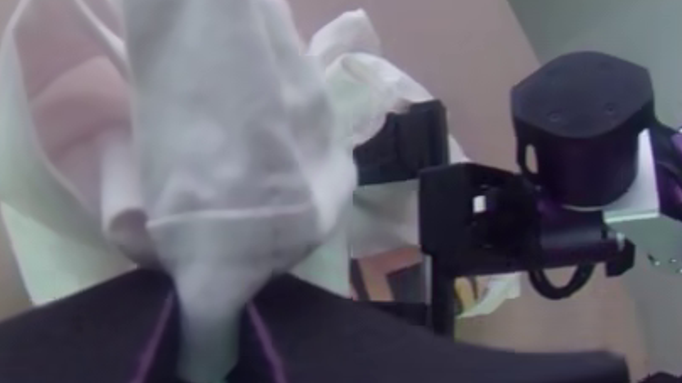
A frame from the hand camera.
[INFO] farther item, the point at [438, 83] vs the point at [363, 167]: point at [438, 83]
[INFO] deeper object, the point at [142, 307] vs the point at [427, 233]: point at [427, 233]
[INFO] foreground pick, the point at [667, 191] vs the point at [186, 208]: point at [186, 208]
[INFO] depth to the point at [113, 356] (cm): 5.6
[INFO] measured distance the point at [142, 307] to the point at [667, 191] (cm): 28.0
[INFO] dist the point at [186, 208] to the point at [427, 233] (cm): 21.4
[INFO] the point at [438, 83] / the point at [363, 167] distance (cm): 25.1
